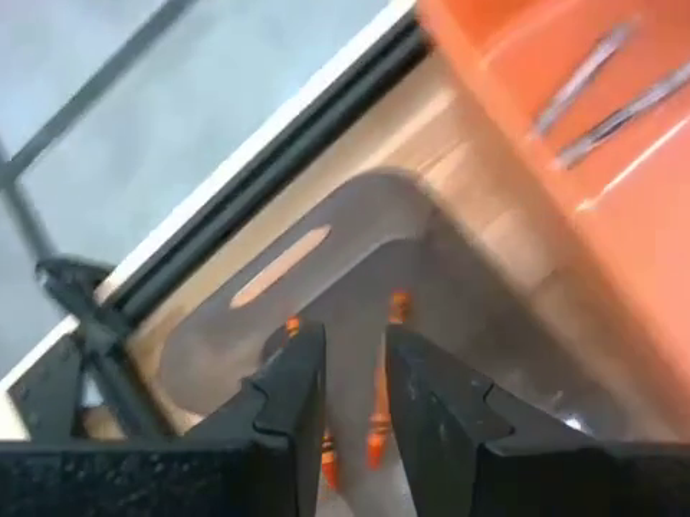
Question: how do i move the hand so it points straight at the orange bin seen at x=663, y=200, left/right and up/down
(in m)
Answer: Right: 0.155 meters; up: 0.009 meters.

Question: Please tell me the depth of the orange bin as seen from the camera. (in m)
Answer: 0.219 meters.

